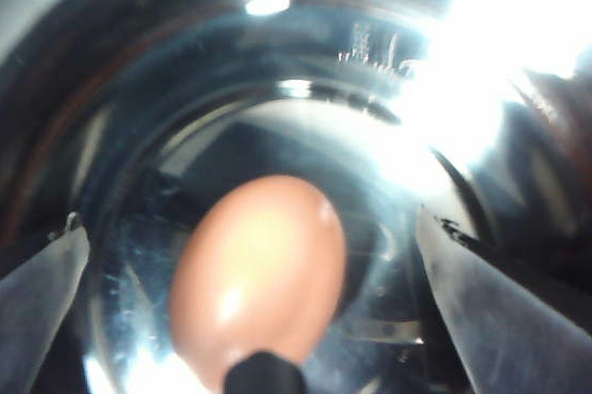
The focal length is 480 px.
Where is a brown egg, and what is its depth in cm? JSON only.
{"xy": [257, 276], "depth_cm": 11.3}
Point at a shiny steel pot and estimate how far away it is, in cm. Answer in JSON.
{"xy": [172, 39], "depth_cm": 16.2}
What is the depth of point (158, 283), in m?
0.172
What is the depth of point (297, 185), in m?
0.130
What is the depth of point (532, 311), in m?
0.090
